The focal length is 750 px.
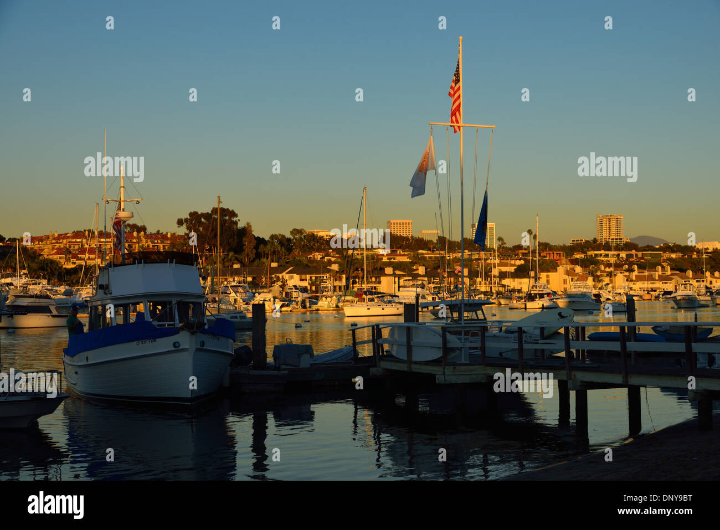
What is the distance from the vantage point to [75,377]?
28.2m

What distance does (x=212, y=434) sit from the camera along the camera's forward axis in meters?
21.5

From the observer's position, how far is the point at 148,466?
696 inches

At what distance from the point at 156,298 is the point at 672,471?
18.3 m

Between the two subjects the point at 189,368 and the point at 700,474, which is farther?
the point at 189,368

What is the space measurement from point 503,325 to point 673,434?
9.01 meters

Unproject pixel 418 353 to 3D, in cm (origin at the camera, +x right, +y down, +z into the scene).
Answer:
(184, 277, 2352)

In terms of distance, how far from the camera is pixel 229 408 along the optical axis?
25609 millimetres

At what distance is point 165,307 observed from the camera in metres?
26.6

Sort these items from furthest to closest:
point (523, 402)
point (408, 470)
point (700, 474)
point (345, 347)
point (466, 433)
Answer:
point (345, 347) > point (523, 402) > point (466, 433) > point (408, 470) > point (700, 474)

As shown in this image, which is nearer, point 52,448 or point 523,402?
point 52,448

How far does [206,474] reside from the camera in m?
16.8

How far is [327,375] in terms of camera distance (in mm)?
28250

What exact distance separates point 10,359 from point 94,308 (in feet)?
64.1

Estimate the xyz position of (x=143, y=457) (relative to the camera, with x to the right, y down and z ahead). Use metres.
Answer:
(-5.40, 4.79, 18.66)

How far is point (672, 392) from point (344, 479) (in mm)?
16557

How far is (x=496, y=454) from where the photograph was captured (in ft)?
59.5

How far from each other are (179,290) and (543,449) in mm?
13997

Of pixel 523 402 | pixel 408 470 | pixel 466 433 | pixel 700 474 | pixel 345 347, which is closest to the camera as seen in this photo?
pixel 700 474

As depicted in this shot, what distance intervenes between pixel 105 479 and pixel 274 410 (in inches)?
363

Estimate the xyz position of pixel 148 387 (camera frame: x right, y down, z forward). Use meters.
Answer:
(-7.01, 4.06, 24.83)

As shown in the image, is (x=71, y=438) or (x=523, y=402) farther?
(x=523, y=402)

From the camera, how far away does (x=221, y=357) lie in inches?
1023
